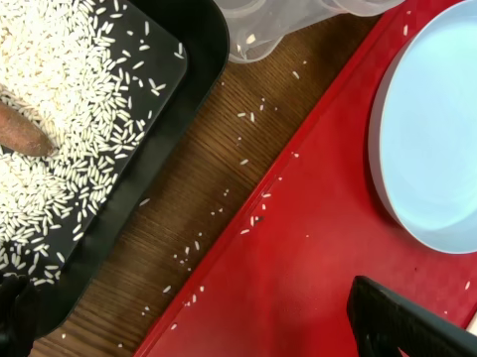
In the pointing direction, the distance still to close between the jaws and the pale blue bowl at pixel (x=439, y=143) is 16.7 centimeters.
The lateral offset of the red tray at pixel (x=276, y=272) from the gripper fingertips is 5.9 centimeters right.
The distance between the lens and the red tray is 22.7 centimeters.
From the hand's current position, the pale blue bowl is to the right.
